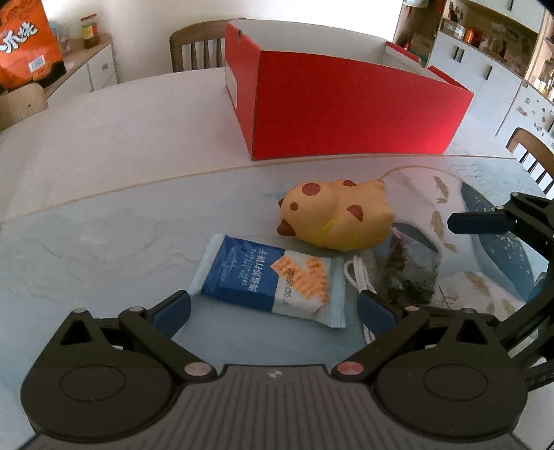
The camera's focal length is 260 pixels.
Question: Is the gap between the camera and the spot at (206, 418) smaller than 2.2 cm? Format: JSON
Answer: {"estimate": false}

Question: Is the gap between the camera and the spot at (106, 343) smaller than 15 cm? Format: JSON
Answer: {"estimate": true}

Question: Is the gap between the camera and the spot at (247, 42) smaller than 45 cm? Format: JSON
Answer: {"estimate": true}

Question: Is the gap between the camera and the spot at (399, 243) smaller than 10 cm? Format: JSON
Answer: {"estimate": false}

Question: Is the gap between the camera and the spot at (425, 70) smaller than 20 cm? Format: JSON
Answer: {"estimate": false}

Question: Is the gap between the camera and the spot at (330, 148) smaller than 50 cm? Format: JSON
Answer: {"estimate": true}

